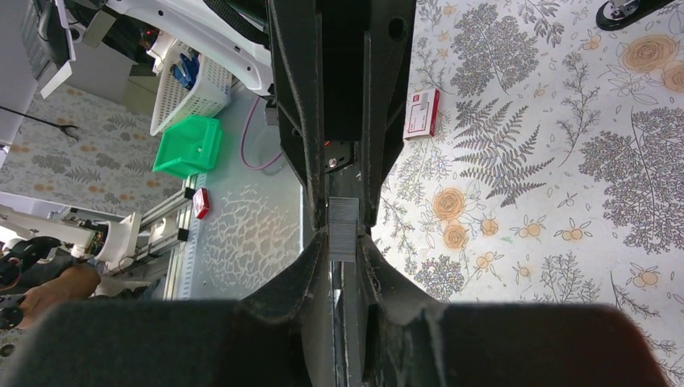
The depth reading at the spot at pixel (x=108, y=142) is 2037 millimetres.
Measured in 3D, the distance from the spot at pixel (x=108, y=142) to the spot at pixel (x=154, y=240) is 1521 millimetres.
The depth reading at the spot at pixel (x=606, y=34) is 358 millimetres.
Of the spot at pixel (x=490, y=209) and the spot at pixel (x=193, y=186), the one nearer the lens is the spot at pixel (x=490, y=209).
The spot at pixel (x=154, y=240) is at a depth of 894 millimetres.
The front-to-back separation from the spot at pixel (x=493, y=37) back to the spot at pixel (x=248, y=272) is 176 millimetres.
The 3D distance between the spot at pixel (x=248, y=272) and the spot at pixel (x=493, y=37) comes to 528 millimetres.
